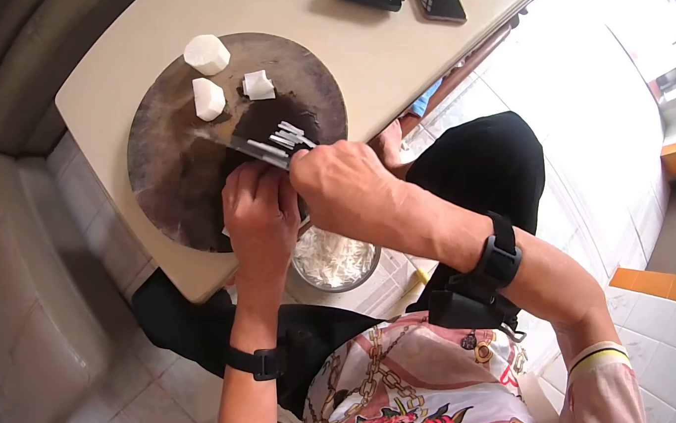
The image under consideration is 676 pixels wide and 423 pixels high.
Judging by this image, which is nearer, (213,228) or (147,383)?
(213,228)

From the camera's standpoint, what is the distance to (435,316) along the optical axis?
0.761 feet

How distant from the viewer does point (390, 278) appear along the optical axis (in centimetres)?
86.0

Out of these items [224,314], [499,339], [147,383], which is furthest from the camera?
[147,383]

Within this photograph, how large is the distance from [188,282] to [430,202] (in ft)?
1.14

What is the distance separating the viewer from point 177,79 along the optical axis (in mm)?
370

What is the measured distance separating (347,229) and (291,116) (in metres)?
0.19

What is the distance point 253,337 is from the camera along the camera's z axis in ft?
0.97

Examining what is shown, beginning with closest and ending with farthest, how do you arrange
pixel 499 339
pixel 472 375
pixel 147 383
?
pixel 472 375, pixel 499 339, pixel 147 383

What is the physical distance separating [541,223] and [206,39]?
3.316 feet

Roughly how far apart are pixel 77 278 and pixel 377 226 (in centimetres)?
97.1

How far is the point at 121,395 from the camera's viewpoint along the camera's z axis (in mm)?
836

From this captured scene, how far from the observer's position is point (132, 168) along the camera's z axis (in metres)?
0.36

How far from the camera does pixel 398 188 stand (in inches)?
9.10

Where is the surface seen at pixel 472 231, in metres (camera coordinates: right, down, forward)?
(0.104, 0.012, 0.219)

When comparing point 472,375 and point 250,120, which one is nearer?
point 472,375

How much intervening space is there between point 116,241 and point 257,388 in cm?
98.9

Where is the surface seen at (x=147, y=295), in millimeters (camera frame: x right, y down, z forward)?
(-287, 124, 385)

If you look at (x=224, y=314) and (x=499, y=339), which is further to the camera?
(x=224, y=314)

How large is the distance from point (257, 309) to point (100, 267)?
2.939 feet

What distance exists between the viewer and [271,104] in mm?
363

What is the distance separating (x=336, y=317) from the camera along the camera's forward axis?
467 mm

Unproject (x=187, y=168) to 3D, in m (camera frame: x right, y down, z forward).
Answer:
(-0.191, -0.060, 0.359)
